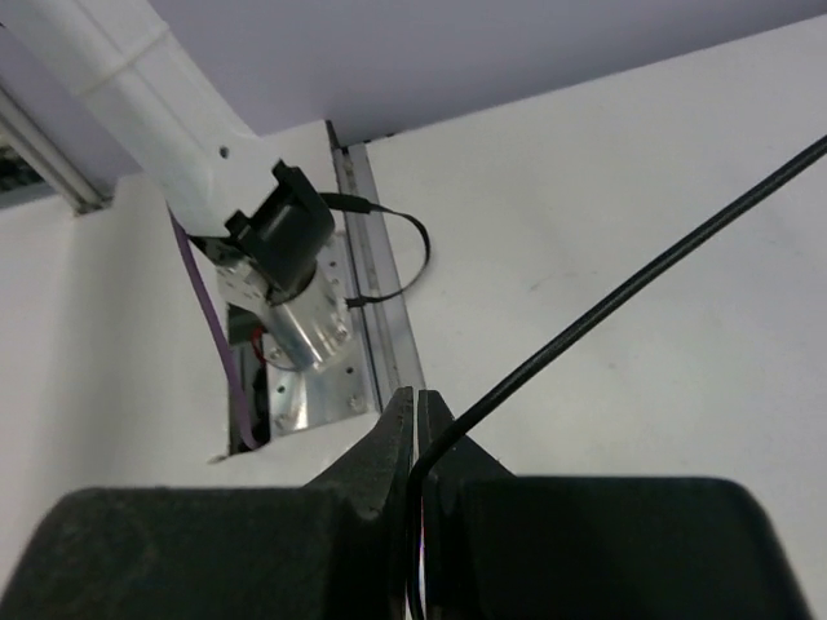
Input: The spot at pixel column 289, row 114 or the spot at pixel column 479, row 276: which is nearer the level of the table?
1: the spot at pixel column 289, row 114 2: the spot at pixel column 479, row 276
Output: 2: the spot at pixel column 479, row 276
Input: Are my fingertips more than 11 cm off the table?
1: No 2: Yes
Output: 2: Yes
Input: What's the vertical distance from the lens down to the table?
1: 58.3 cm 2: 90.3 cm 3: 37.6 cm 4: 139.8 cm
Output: 3: 37.6 cm
